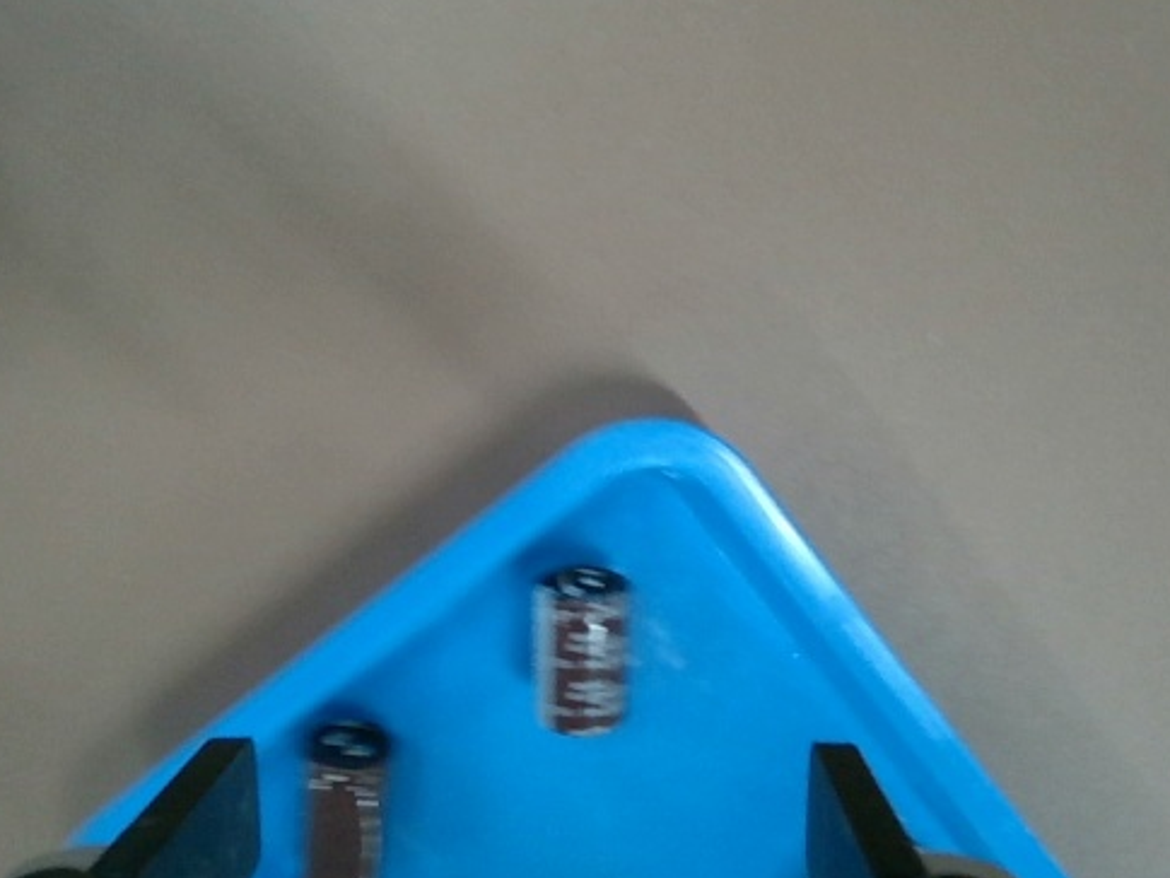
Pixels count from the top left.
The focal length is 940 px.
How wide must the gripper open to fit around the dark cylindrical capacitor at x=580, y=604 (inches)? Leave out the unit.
1.1

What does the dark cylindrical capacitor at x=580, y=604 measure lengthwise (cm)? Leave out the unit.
5.1

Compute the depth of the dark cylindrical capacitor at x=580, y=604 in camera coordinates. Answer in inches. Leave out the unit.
10.9

